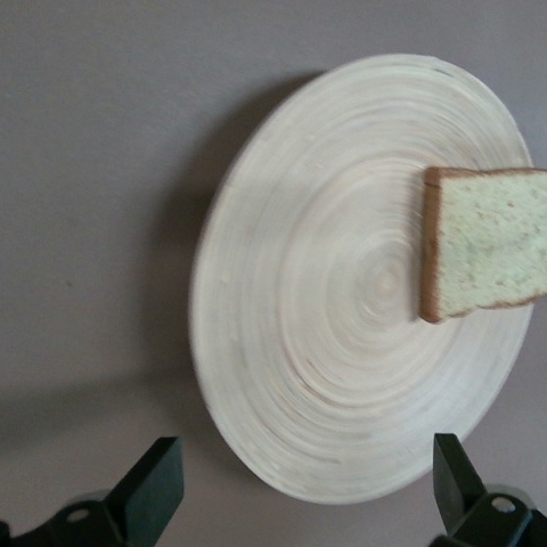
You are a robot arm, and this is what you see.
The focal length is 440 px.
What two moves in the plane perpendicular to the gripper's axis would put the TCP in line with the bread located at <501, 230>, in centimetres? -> 13.5 cm right / 8.3 cm up
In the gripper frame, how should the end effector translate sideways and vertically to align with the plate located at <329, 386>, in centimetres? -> 0.5 cm right / 2.6 cm down
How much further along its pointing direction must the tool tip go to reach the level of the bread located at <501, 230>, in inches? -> 7.0 in
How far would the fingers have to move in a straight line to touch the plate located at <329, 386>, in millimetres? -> 145 mm
